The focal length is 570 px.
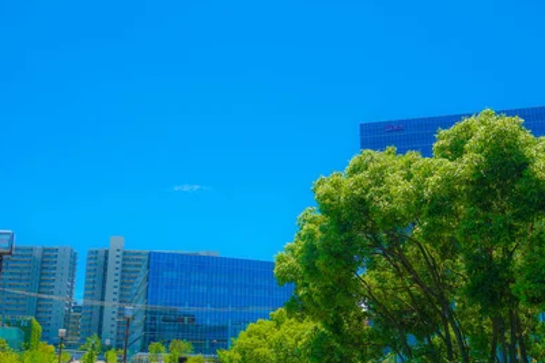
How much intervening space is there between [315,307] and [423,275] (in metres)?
3.94

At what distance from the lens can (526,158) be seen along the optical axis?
11.7 m

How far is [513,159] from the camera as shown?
1169cm

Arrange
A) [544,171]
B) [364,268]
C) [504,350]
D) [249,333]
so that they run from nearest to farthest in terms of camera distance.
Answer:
[544,171], [504,350], [364,268], [249,333]

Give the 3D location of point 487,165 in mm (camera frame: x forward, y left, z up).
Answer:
(11901, -4460, 335)

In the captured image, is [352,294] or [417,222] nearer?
[417,222]

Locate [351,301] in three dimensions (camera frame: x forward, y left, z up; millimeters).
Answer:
(17221, -2393, -3628)

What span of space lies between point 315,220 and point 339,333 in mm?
4279

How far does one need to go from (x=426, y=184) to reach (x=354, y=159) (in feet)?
13.1

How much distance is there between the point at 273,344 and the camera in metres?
39.4

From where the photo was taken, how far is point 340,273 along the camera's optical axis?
16.1 m

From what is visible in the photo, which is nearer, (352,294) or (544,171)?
(544,171)

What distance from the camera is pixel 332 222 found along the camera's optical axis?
1582cm

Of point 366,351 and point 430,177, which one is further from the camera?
point 366,351

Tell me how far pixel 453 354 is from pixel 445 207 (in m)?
6.31

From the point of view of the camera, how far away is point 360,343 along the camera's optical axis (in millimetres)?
19795

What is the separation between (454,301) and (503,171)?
743 cm

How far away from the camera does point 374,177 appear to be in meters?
15.5

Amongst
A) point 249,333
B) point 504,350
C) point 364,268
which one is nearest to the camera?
point 504,350

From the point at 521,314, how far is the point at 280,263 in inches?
343

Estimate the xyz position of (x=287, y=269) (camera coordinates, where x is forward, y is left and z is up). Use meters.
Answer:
(20.86, -0.55, -3.24)

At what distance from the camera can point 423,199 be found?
1329 cm

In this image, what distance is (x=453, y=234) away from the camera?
13.6m
